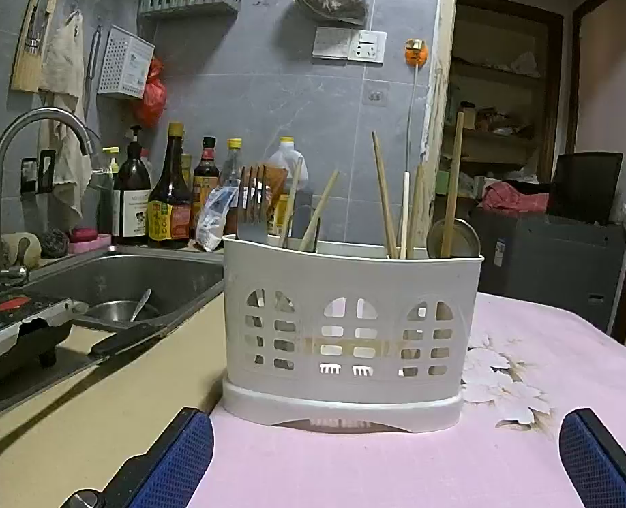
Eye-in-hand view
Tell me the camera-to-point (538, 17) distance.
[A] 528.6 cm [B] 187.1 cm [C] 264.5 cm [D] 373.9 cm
B
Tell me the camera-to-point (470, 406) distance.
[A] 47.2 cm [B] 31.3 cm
B
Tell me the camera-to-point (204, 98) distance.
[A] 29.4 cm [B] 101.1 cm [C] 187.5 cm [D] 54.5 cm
B
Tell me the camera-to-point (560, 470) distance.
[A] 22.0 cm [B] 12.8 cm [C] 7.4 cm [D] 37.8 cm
A
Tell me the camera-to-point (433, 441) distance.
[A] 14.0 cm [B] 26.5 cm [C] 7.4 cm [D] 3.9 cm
B
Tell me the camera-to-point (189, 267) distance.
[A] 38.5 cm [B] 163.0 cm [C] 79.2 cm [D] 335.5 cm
C
